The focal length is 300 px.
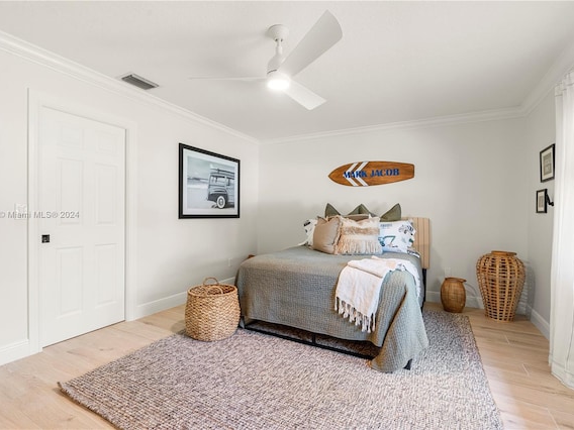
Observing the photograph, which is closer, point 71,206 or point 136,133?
point 71,206

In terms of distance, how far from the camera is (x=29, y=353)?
7.22ft

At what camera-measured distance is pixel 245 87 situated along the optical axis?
9.56 feet

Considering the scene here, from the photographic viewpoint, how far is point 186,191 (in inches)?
144

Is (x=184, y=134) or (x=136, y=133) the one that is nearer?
(x=136, y=133)

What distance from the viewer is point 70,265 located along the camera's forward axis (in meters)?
2.52

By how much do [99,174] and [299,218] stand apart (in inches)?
113

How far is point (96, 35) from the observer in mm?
2045

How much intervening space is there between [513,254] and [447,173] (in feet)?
3.89

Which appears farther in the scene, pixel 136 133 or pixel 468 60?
pixel 136 133

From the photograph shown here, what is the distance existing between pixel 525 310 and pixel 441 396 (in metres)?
2.28

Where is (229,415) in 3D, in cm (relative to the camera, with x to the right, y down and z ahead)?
(-31, 109, 163)

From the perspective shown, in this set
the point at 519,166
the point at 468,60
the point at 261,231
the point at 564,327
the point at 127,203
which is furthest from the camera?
the point at 261,231

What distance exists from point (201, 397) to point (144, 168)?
232 centimetres

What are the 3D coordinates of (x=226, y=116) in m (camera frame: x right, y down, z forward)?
(-0.77, -1.25, 3.80)

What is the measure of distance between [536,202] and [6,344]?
4.86m

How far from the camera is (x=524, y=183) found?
3.55 metres

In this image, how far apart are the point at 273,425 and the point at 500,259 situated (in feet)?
9.45

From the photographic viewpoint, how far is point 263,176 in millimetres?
5060

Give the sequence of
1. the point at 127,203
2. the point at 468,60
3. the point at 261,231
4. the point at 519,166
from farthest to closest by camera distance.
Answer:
the point at 261,231 > the point at 519,166 > the point at 127,203 > the point at 468,60

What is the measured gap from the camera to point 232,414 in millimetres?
1639

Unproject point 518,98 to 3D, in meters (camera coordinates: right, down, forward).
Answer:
(2.42, -1.22, 3.29)

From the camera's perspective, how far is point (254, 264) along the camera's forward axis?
9.11 feet
